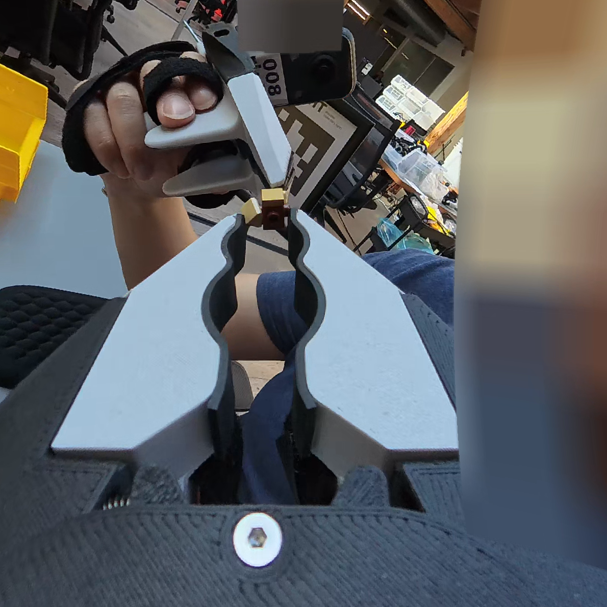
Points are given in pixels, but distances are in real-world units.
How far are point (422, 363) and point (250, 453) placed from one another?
1.244ft

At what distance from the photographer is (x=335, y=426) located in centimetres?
7.2

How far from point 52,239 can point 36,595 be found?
584 millimetres

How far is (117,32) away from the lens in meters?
3.41

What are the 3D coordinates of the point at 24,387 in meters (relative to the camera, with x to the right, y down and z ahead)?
(-0.051, 0.015, 0.073)

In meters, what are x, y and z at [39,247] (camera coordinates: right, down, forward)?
(-0.347, -0.076, 0.504)

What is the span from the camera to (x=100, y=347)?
0.08 metres

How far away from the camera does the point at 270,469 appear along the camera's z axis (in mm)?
397

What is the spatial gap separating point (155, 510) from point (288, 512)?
1.7cm

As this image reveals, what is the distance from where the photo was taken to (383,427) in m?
0.07

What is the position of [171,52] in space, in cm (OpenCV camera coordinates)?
(-7.6, -14.6, 21.5)

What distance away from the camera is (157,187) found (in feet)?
0.77

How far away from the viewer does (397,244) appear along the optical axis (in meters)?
2.52

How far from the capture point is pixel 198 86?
181mm

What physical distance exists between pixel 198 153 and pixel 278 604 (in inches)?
8.24

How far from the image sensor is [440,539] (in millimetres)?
56

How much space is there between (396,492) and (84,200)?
2.258ft
